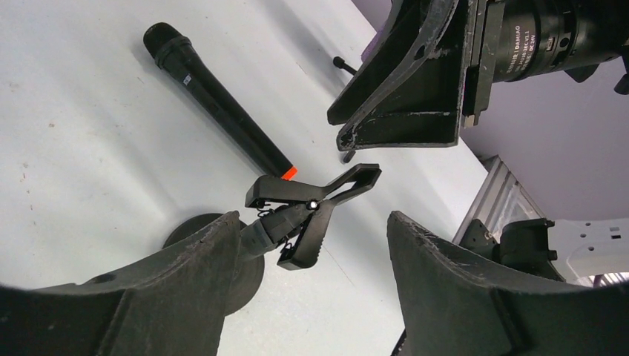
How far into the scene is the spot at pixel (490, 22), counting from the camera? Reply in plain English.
I'd estimate 17.9 cm.
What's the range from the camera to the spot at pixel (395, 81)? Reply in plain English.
19.7 cm, roughly.
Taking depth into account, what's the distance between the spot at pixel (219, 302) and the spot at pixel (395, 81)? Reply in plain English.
It comes to 15.7 cm.
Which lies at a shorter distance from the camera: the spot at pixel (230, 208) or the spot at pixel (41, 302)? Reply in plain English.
The spot at pixel (41, 302) is closest.
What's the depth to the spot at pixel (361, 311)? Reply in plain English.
Close to 41.6 cm.
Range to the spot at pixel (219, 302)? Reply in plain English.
The camera is 11.6 cm from the spot at pixel (219, 302).
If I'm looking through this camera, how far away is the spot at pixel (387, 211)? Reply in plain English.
49.9 cm or so.
